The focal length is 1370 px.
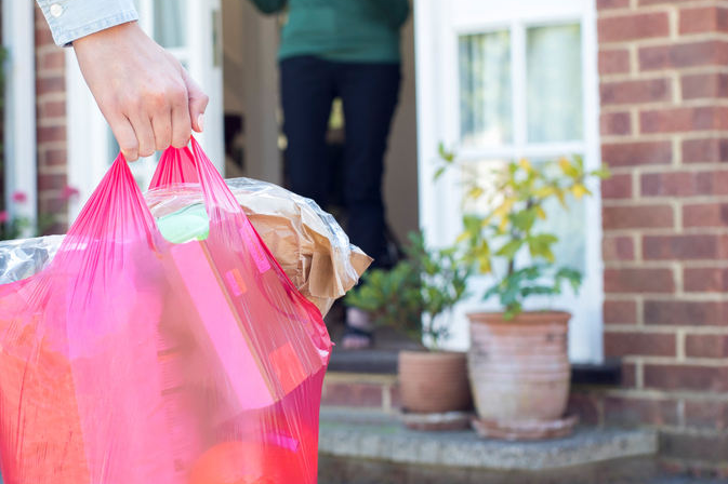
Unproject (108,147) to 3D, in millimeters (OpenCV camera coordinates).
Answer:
(-1040, -386, 5541)

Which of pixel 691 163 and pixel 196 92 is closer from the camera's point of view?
pixel 196 92

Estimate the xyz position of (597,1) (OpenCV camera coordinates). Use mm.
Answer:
(703, -727, 4209)

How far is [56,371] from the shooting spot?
1388 millimetres

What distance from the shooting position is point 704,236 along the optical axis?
4048 millimetres

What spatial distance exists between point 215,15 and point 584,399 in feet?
7.14

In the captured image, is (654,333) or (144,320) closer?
(144,320)

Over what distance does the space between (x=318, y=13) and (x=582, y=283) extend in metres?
1.51

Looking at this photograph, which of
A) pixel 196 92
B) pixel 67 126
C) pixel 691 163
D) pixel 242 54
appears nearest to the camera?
pixel 196 92

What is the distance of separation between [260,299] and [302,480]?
199 mm

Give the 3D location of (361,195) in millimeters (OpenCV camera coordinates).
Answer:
(-9, -172, 5021)

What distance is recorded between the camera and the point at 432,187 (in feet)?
14.9

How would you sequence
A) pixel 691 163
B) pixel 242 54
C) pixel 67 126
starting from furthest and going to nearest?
pixel 242 54 → pixel 67 126 → pixel 691 163

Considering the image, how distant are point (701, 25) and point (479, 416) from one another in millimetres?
1305

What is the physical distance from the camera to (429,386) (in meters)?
4.13

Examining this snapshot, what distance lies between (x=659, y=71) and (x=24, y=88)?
276 centimetres

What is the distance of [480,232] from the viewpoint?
4.08 m

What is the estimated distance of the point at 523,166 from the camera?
4.12 m

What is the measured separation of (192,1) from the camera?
17.5 feet

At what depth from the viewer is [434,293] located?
4155 millimetres

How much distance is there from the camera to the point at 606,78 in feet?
13.7

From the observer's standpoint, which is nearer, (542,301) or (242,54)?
(542,301)

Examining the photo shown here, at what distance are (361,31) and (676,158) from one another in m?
1.42
